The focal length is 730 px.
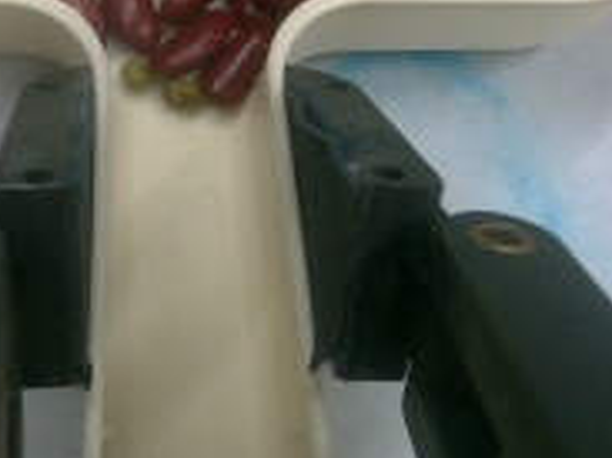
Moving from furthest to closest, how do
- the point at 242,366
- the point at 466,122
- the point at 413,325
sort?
the point at 466,122 → the point at 242,366 → the point at 413,325

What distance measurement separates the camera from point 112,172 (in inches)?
3.94

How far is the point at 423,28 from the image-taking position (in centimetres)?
10.7

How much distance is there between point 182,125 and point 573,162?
0.227 ft

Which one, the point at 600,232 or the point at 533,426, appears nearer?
the point at 533,426

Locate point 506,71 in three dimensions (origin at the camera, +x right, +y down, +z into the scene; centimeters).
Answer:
(3.4, -2.8, 13.6)

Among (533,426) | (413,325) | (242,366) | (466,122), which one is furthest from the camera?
(466,122)

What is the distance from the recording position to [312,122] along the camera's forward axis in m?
0.081

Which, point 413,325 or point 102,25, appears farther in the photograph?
point 102,25

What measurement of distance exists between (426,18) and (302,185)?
0.036 m

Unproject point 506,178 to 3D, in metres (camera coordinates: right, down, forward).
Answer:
(0.032, -0.009, 0.131)

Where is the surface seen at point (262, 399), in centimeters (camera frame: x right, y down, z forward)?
(-0.6, 2.2, 9.6)

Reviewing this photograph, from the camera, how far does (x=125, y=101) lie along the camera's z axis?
103mm

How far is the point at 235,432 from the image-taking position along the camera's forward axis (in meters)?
0.094

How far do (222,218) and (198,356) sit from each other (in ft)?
0.063

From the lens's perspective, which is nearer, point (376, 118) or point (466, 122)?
point (376, 118)

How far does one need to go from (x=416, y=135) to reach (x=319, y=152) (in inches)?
2.21

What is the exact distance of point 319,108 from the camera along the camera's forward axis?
0.081 metres

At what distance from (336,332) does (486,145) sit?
6.8 centimetres

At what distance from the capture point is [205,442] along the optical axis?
94 mm

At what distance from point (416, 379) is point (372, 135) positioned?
24mm

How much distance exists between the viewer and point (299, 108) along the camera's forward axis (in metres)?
0.084

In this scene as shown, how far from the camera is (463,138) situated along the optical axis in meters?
0.131
